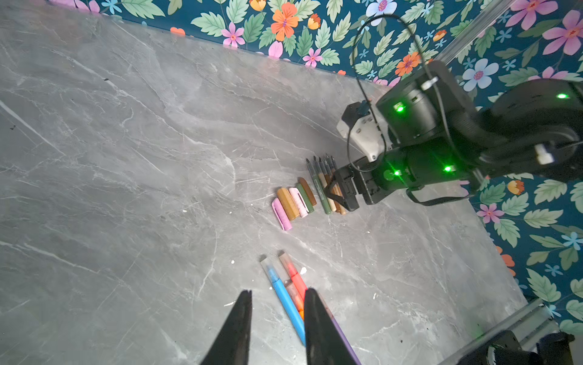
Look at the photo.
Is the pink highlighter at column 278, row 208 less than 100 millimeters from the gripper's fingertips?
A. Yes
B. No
B. No
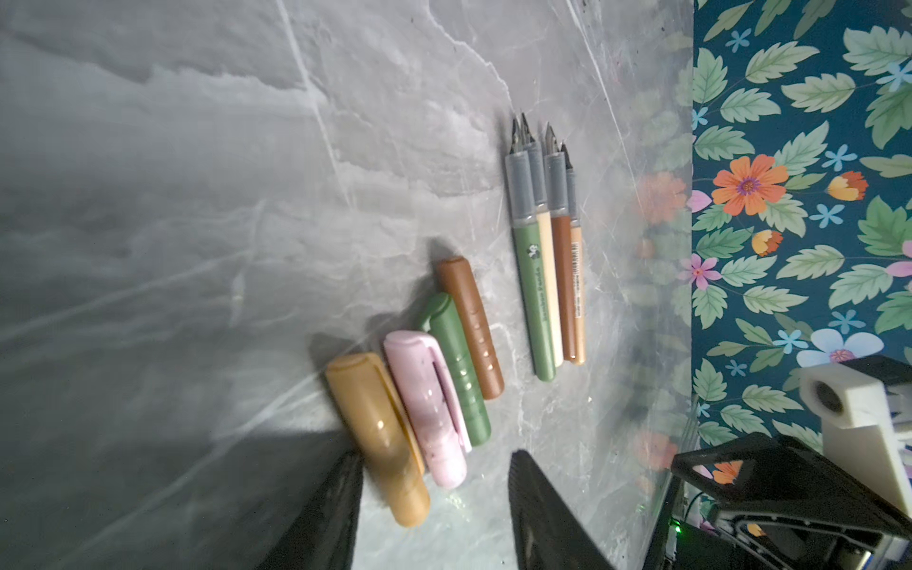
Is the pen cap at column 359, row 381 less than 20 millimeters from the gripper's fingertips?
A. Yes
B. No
B. No
